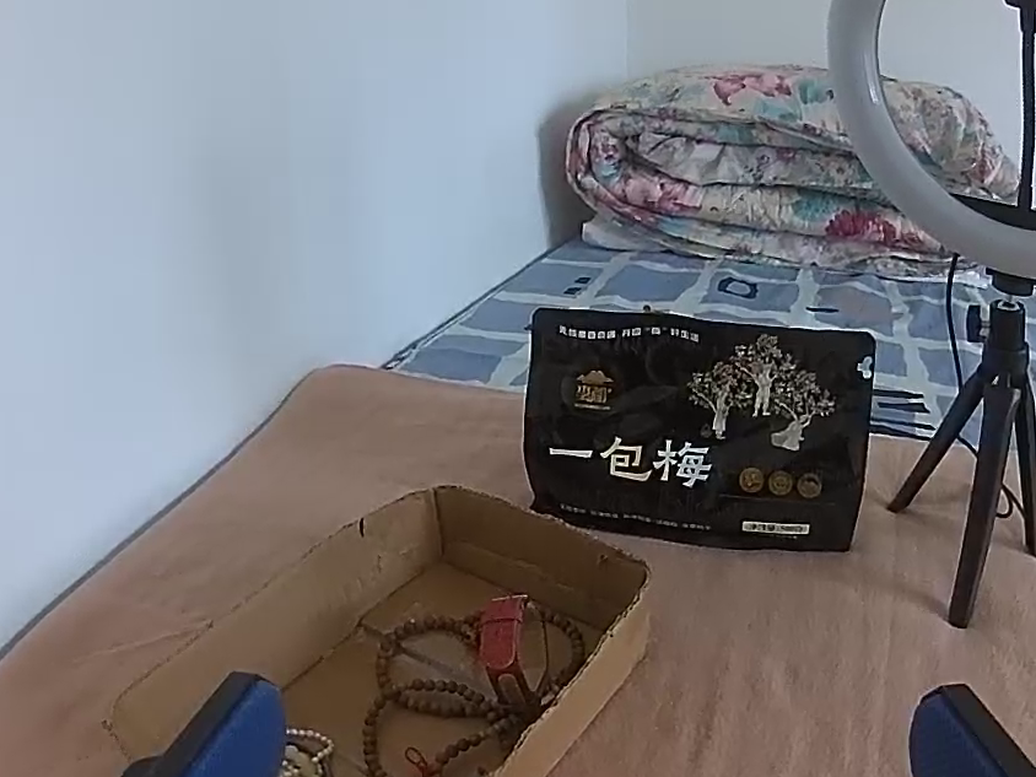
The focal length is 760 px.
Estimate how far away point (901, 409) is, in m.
0.735
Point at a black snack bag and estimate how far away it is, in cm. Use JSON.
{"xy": [690, 430], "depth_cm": 51.1}
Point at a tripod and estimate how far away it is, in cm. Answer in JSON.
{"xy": [997, 390], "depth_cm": 42.9}
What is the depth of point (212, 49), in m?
0.508
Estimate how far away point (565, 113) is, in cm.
124.9
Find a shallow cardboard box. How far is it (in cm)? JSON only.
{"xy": [437, 551], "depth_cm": 49.2}
